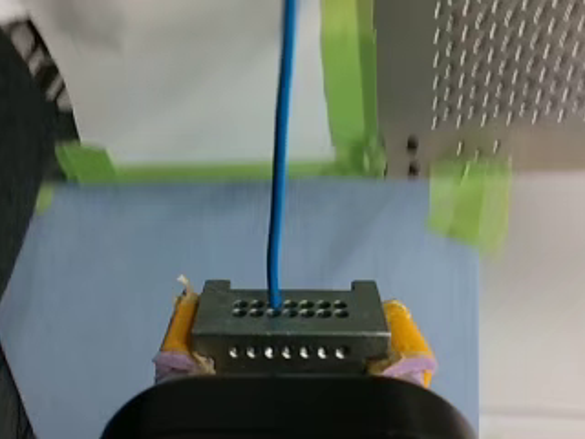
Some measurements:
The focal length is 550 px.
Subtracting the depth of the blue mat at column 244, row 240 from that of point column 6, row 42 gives -19.8 centimeters.
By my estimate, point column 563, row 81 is 43.9 centimeters from the camera.
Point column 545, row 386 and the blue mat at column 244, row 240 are 51.6 centimeters apart.
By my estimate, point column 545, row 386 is 83.4 centimeters from the camera.
